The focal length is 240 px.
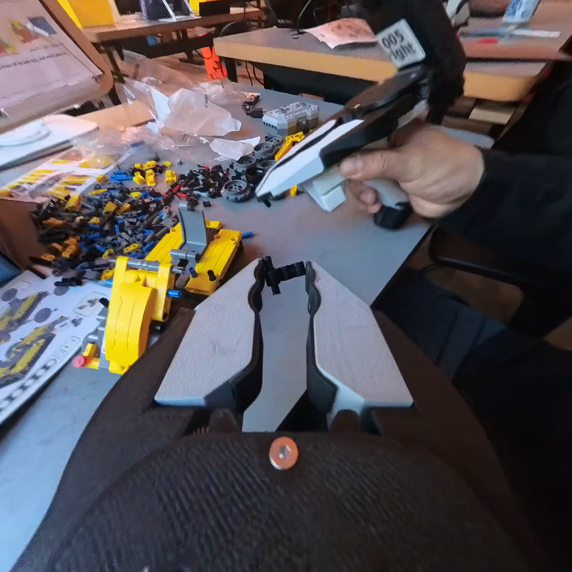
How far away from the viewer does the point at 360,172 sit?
20.1 cm

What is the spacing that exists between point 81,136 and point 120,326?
543 millimetres

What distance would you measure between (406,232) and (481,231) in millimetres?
67

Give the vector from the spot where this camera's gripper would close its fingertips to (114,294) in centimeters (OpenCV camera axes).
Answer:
(-11.2, 2.1, 0.6)

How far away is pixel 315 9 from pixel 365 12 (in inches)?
33.01

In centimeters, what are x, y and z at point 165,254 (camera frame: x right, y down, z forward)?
(-10.7, -2.8, 21.3)

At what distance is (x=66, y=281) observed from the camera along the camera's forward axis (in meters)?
0.23

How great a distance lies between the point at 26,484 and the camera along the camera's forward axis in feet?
0.47

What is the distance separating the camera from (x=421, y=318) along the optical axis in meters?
0.29

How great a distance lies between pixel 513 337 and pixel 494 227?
0.437 ft

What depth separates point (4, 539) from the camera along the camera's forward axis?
12.8 cm

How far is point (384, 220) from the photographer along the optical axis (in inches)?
10.24

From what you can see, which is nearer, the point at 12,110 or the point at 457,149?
the point at 457,149

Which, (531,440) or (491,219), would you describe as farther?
(491,219)

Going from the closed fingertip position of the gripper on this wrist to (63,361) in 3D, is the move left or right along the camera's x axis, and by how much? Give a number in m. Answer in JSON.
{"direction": "left", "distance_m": 0.173}

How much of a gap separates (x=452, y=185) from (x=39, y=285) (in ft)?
1.30

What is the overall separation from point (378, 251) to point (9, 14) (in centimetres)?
65.9

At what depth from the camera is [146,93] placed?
37.7 cm

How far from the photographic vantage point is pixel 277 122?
40.5 centimetres

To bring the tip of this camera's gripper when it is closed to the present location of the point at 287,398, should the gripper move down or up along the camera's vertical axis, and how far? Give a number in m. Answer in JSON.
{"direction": "down", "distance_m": 0.093}

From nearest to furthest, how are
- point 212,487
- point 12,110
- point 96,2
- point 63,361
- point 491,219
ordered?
1. point 212,487
2. point 63,361
3. point 491,219
4. point 12,110
5. point 96,2

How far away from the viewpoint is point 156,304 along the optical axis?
0.16 meters

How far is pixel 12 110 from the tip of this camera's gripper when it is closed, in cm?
49.6

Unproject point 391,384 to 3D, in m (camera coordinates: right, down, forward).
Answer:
(0.030, 0.028, 0.068)

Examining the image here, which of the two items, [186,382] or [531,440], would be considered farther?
[531,440]

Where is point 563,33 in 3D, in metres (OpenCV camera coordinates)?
(0.611, -0.554, 0.527)

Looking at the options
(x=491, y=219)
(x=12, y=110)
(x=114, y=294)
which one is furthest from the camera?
(x=12, y=110)
